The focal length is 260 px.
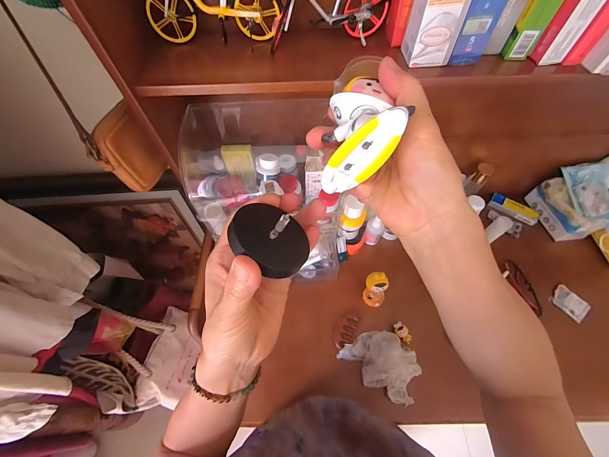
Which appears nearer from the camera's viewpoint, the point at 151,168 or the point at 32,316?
the point at 32,316

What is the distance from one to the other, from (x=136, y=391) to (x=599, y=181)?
51.98 inches

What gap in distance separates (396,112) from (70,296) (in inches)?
19.90

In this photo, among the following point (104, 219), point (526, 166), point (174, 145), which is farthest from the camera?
point (104, 219)

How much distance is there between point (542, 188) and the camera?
28.41 inches

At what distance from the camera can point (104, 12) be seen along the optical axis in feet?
1.008

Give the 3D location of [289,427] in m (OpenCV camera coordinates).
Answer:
(-0.022, 0.283, 0.374)

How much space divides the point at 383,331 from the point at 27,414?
2.072ft

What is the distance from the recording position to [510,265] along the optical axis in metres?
0.684

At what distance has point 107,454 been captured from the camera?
42.71 inches

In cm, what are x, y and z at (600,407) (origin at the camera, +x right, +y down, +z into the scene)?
(66.8, 40.3, 59.4)

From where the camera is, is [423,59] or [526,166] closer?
[423,59]

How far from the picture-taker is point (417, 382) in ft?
1.904

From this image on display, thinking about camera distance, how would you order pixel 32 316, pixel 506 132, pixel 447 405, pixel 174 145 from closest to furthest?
pixel 32 316 → pixel 174 145 → pixel 447 405 → pixel 506 132

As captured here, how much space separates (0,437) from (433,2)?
2.668 feet

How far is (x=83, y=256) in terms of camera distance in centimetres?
42.3

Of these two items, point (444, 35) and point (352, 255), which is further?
point (352, 255)

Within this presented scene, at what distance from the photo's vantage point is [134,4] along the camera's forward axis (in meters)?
0.359

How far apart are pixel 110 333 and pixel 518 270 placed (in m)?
0.993

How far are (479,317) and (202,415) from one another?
276 mm

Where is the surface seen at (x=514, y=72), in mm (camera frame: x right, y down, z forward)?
(306, -227, 382)

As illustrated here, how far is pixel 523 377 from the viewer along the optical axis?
0.742ft

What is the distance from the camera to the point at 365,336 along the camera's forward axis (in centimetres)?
62.3
